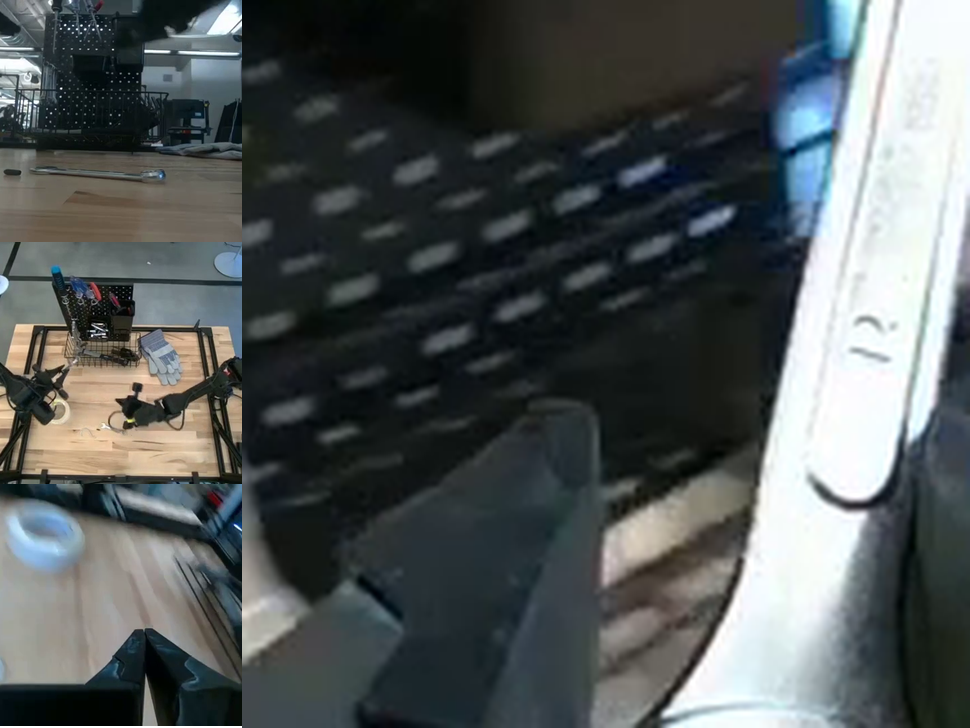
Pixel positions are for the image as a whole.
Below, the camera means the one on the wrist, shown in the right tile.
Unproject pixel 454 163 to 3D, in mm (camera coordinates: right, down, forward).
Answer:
(-42, -56, 397)

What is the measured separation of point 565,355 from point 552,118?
0.189m

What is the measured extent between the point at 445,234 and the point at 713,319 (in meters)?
0.115

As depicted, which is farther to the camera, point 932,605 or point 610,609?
point 610,609

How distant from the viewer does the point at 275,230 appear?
0.366 meters

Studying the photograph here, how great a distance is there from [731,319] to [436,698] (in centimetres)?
42.7

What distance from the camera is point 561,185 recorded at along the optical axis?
0.424 meters

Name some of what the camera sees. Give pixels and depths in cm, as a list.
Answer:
- silver combination wrench (882, 265): 10.8 cm

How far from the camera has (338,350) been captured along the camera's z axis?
390 mm

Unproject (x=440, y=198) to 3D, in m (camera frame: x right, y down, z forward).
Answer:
(-0.046, -0.046, 0.397)

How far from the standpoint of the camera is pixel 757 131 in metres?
0.467

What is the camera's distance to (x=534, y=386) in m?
0.442

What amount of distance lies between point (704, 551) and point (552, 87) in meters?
0.229

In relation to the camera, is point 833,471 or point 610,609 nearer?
point 833,471

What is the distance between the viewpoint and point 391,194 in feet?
1.264

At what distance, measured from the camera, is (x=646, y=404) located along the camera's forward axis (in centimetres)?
47.4

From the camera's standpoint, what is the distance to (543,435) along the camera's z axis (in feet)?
0.331
